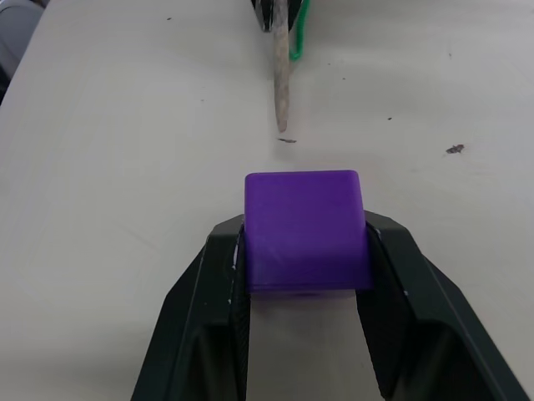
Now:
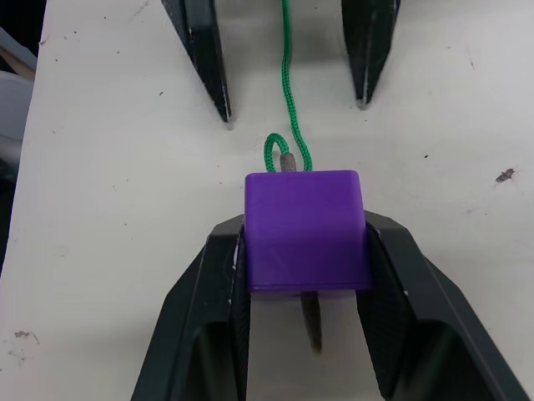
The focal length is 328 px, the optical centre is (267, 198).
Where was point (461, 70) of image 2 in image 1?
[440, 58]
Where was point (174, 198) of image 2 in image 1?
[155, 104]
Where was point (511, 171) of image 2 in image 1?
[462, 147]
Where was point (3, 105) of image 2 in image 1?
[20, 29]
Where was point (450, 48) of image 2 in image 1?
[435, 39]
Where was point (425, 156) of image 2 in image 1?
[390, 120]
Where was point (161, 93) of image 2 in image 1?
[167, 18]
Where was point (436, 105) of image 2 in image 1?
[410, 81]
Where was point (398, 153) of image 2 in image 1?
[366, 111]
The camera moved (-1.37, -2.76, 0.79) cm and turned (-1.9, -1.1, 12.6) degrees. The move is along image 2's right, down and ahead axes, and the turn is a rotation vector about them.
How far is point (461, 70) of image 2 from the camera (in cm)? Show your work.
In image 1: (440, 58)
Lens distortion: small
Corrected for the turn = (440, 58) rotated by (1.9, 1.1, -12.6) degrees = (414, 7)
Shift in y = 7 - 70 = -63 px
Pixels from centre = 7 - 198 = -191 px
Depth = (focal length * move down - pixels from centre * move ahead) / shift = (328 * (-2.76) - (-191) * 0.79) / (-63) = (-905.28 - (-150.89)) / (-63) = -754.39 / (-63) = 12.0 cm
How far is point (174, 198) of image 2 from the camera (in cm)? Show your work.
In image 1: (155, 104)
Lens distortion: small
Corrected for the turn = (155, 104) rotated by (1.9, 1.1, -12.6) degrees = (142, 119)
Shift in y = 119 - 198 = -79 px
Pixels from centre = 119 - 198 = -79 px
Depth = (focal length * move down - pixels from centre * move ahead) / shift = (328 * (-2.76) - (-79) * 0.79) / (-79) = (-905.28 - (-62.41)) / (-79) = -842.87 / (-79) = 10.7 cm
